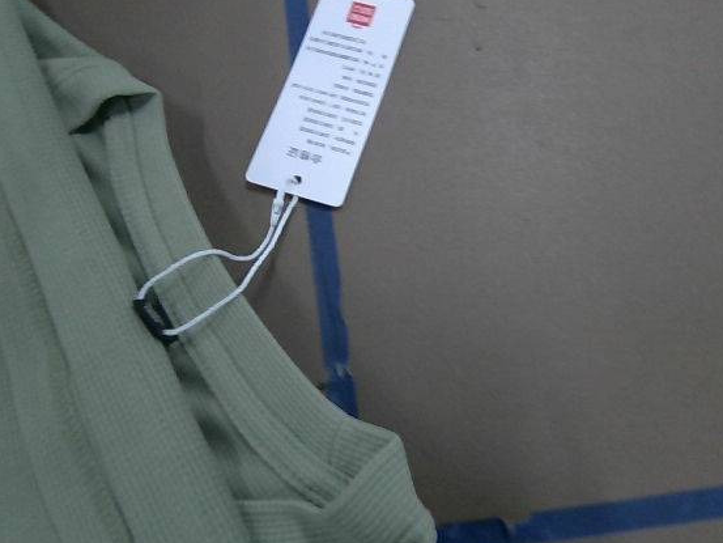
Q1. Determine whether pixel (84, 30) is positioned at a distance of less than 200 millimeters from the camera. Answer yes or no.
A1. no

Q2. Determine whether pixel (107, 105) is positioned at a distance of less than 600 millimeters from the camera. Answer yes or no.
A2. yes

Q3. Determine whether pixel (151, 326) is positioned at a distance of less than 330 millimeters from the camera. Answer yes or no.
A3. yes

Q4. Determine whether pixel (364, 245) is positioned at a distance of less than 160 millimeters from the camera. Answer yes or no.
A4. no

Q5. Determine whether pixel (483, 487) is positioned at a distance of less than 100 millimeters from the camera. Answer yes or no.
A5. no

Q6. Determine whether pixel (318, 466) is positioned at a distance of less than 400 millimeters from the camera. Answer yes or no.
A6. yes

